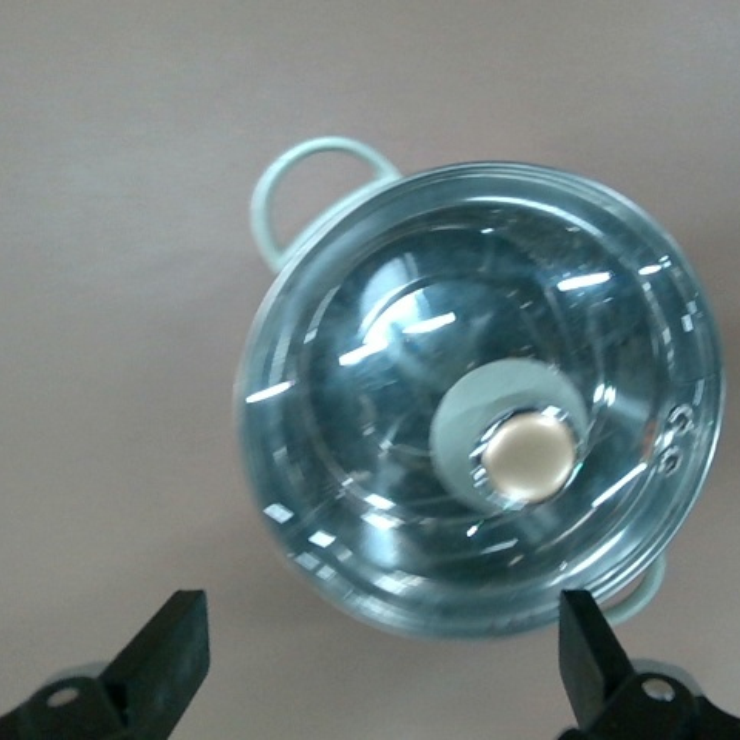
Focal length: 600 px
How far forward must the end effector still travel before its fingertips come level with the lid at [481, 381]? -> 86 millimetres
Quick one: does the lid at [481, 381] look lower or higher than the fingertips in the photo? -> higher
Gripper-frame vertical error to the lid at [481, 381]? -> 53 millimetres up
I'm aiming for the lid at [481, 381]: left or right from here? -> right
